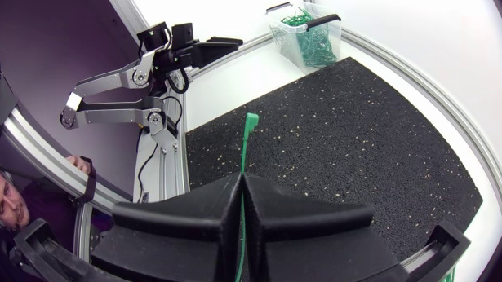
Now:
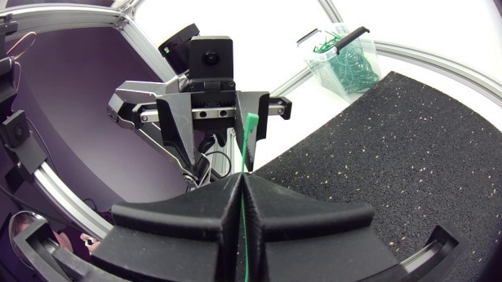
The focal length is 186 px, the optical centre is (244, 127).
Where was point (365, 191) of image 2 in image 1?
[314, 150]
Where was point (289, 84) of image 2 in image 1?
[250, 44]
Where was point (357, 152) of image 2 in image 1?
[309, 116]
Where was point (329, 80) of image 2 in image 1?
[289, 50]
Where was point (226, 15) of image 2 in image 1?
out of view
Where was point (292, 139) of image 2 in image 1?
[246, 96]
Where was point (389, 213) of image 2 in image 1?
[335, 170]
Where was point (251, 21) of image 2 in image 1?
out of view
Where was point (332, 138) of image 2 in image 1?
[286, 100]
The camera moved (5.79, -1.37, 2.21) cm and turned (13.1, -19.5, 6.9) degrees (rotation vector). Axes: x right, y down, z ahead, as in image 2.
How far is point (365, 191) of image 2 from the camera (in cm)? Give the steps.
Same point in image 1: (314, 150)
Lens distortion: too large to triangulate
Estimated depth ≈ 25.5 cm
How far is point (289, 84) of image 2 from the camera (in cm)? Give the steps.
Same point in image 1: (250, 44)
Lens distortion: too large to triangulate
Estimated depth ≈ 77.0 cm
